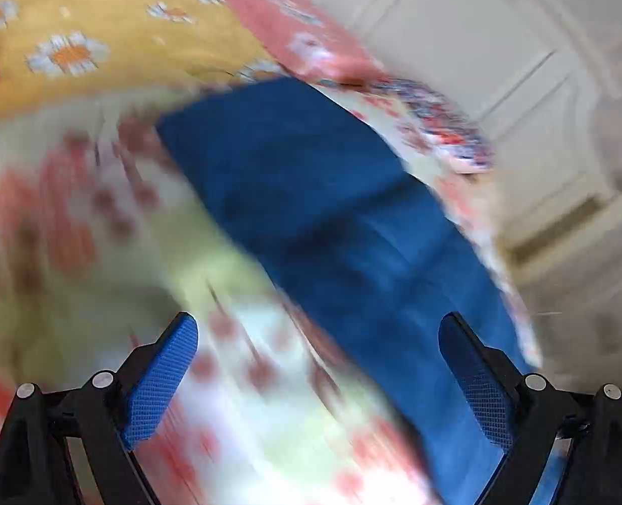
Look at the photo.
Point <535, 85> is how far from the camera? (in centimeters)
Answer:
About 61.5 centimeters.
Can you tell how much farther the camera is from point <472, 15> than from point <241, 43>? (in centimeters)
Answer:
Point <472, 15> is farther by 10.6 centimeters.
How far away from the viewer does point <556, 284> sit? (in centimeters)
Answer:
Roughly 74.6 centimeters from the viewpoint.
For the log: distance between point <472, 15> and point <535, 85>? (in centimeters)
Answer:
Close to 29.0 centimeters.
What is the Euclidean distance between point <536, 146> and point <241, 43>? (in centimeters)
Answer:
82.0 centimeters or so.
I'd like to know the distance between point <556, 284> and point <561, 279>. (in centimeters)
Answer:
Somewhere around 2.5 centimeters.
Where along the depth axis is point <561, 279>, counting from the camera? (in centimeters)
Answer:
Close to 73.1 centimeters.
